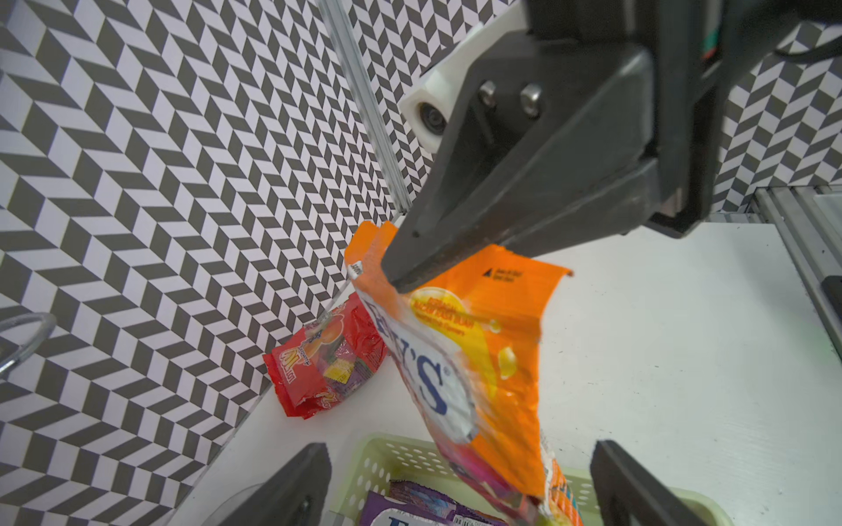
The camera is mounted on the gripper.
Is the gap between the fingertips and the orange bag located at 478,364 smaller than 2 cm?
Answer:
No.
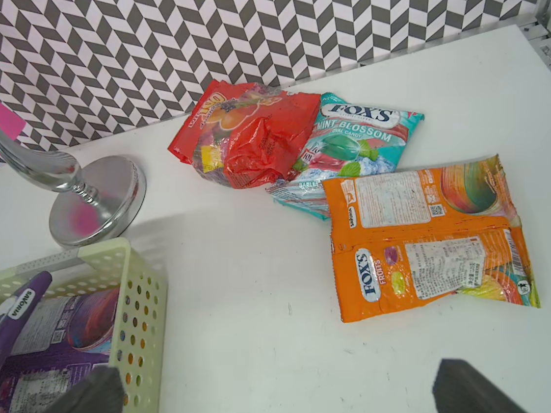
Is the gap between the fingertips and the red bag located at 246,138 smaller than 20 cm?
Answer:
No.
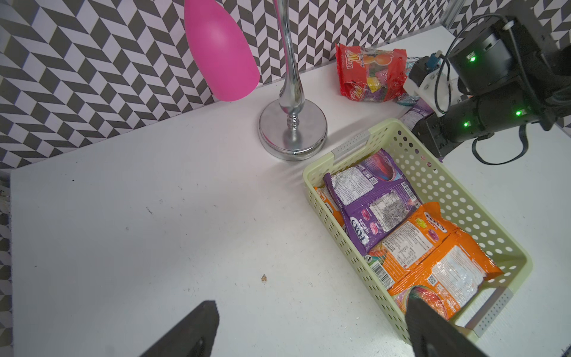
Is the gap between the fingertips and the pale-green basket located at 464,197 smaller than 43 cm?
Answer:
Yes.
